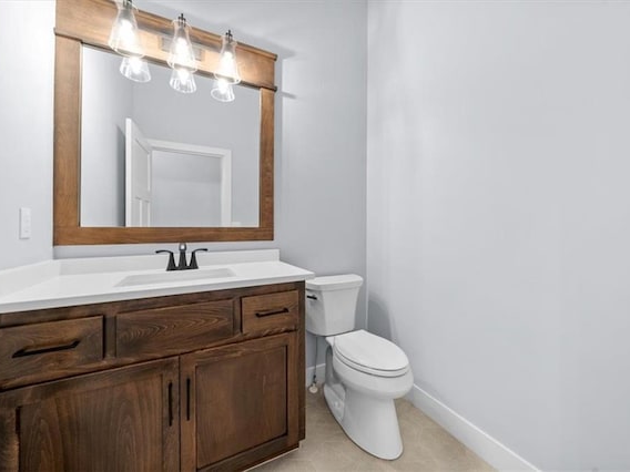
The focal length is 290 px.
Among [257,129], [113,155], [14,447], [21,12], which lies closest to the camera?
[14,447]

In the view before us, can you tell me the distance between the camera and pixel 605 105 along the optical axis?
98 cm

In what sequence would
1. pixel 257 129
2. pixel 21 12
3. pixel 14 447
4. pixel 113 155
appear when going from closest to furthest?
pixel 14 447
pixel 21 12
pixel 113 155
pixel 257 129

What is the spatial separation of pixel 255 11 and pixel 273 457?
2.38 metres

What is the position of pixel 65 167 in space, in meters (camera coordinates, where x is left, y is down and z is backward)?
(1.14, -0.31, -1.39)

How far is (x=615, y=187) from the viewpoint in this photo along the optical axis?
955mm

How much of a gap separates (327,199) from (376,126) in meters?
0.64

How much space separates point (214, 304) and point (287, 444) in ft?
2.49

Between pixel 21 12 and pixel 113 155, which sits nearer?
pixel 21 12

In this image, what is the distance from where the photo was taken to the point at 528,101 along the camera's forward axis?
1.20 m

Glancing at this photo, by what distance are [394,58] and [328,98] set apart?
493 millimetres

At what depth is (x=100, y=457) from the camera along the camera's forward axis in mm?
1002

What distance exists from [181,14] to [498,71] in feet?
5.34

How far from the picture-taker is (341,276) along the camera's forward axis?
197 centimetres

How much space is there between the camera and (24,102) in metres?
1.17

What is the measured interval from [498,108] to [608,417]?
127 cm

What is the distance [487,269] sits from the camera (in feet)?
4.50

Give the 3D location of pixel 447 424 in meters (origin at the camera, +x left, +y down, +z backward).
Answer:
(-0.72, 1.02, -1.56)

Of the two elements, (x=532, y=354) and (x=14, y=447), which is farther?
(x=532, y=354)

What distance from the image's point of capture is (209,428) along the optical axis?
117 centimetres

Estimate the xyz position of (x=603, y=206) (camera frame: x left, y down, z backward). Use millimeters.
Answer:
(-1001, -102, -981)

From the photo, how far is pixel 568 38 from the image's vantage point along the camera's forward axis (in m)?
1.06

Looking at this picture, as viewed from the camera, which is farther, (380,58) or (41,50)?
(380,58)
